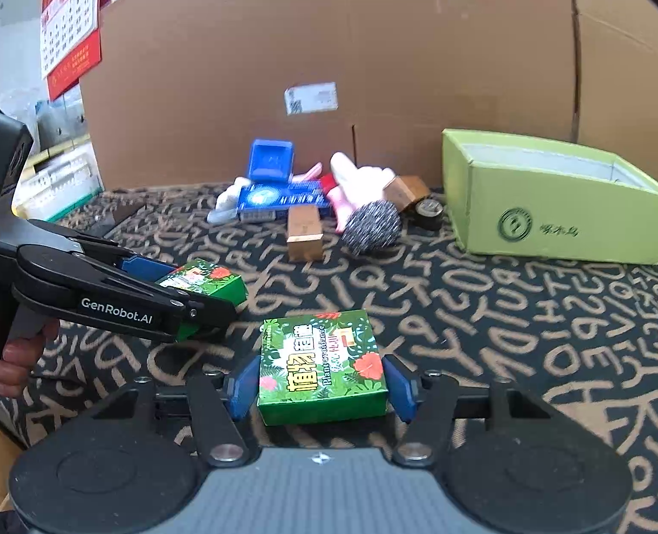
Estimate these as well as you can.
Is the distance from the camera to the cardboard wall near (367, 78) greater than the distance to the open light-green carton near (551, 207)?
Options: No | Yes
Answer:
Yes
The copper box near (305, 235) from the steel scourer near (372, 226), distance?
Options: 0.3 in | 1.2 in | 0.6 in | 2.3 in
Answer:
2.3 in
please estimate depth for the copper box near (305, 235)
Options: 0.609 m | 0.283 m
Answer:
0.283 m
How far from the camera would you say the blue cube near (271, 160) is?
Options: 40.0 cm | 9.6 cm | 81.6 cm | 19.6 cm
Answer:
40.0 cm
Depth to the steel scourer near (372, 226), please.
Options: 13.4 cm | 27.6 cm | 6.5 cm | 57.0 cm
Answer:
27.6 cm
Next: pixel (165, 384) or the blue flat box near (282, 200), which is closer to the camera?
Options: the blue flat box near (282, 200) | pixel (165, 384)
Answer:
pixel (165, 384)
